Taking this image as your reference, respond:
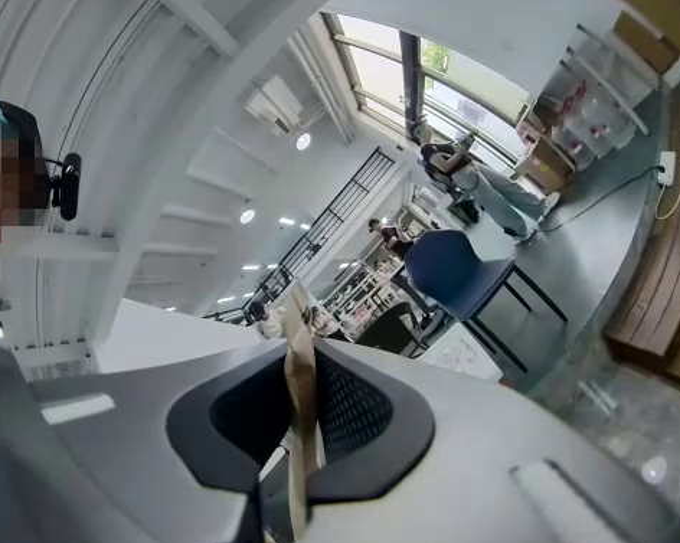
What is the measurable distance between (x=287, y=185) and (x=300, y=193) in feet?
1.878

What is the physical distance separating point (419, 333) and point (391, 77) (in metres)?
4.558

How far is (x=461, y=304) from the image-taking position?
42.84 inches

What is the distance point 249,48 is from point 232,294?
8.816 metres

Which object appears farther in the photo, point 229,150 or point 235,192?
point 235,192

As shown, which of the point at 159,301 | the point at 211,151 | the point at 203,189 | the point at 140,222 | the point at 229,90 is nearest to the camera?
the point at 229,90

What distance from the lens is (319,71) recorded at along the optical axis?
11.924ft

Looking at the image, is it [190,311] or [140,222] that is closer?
[140,222]

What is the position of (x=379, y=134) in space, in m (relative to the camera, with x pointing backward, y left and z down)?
(-5.500, -1.229, -3.852)

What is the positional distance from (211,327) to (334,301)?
396.6 centimetres

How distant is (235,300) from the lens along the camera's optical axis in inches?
338.60

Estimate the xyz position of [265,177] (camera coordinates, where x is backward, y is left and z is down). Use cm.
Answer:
(-674.9, 252.4, -319.2)

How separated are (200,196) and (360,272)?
5494mm

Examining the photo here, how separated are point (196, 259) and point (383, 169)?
7401 mm

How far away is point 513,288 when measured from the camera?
1179mm

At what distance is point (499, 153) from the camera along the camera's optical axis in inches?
124.99

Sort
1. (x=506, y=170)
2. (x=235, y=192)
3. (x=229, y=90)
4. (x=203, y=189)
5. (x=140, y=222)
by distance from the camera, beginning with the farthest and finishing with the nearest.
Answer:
(x=235, y=192)
(x=203, y=189)
(x=506, y=170)
(x=140, y=222)
(x=229, y=90)

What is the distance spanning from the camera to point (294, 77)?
13.289ft

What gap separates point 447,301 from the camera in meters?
1.276

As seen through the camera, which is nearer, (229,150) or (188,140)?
(188,140)

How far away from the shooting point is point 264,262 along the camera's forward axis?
818.9cm

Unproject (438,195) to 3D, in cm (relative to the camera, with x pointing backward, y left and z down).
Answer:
(-625.4, -308.2, -225.0)

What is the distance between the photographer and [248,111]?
393.5 cm
